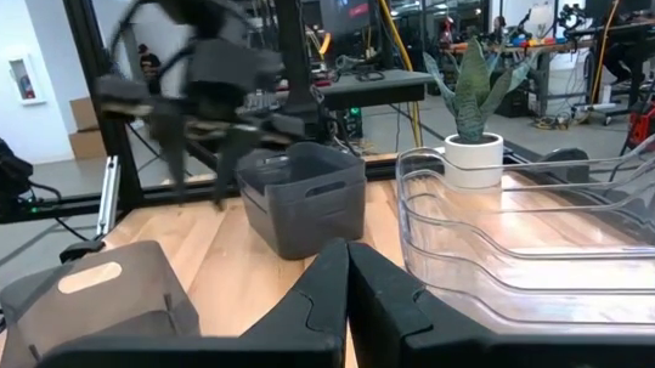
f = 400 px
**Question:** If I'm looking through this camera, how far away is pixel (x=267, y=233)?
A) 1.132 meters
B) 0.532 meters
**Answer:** B

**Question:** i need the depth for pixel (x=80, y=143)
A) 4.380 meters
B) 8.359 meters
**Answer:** A

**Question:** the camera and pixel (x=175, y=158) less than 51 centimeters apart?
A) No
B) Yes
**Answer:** B

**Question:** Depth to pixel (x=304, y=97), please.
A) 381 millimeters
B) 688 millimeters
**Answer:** B

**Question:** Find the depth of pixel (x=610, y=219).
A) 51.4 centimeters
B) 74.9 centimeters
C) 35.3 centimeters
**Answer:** A

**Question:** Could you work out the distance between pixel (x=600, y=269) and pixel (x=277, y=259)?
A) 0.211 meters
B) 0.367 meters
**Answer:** B

